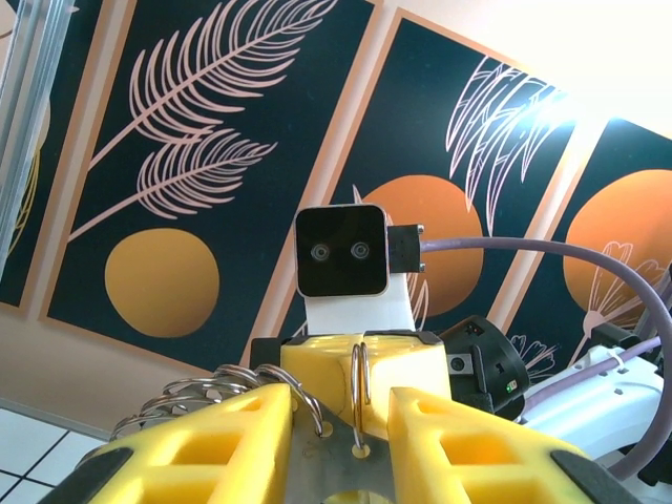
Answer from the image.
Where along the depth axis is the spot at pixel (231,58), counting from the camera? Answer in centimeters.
58.6 centimeters
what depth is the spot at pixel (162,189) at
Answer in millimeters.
619 millimeters
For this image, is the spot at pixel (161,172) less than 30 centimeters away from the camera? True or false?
false
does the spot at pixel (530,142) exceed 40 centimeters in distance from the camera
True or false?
true
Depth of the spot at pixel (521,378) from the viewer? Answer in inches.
9.6 inches
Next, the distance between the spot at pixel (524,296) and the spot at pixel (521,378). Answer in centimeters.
47.7 centimeters
